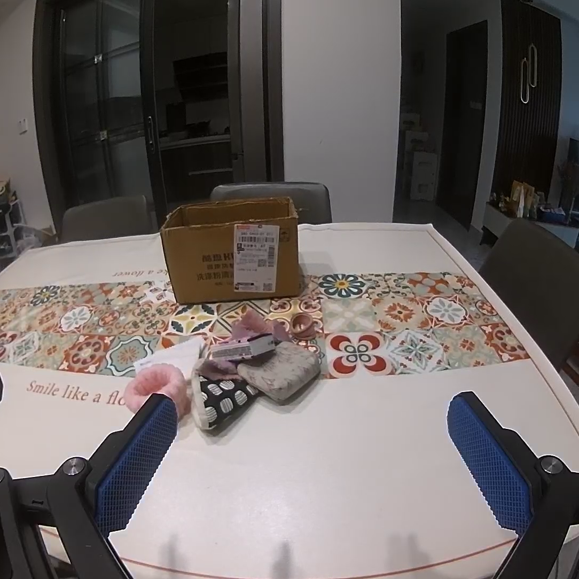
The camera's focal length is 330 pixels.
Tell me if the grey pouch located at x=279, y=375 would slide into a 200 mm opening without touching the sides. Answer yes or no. yes
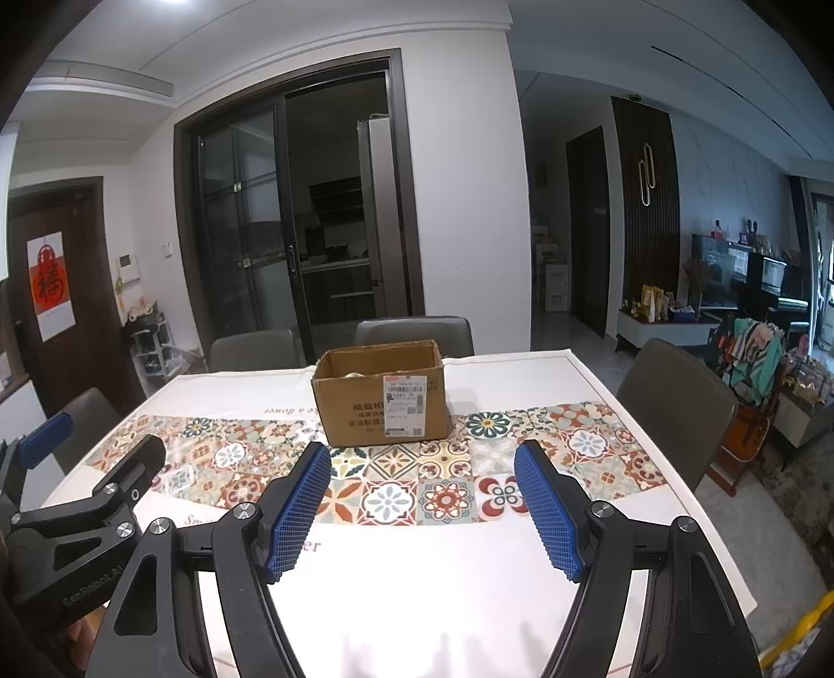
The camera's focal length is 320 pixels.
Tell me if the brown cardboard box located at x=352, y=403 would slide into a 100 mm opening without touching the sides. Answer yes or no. no
